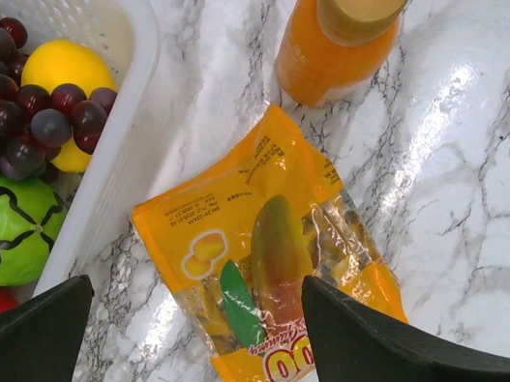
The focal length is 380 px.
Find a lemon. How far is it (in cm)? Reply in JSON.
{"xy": [60, 62], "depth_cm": 23.2}
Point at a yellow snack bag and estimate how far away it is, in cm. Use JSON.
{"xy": [234, 237], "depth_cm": 22.7}
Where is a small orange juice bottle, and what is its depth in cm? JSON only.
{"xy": [338, 41], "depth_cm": 19.4}
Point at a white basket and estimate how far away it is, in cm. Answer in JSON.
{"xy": [118, 29], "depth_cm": 21.4}
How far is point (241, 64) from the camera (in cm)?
29.1
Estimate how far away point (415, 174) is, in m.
0.289
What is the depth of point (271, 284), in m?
0.234
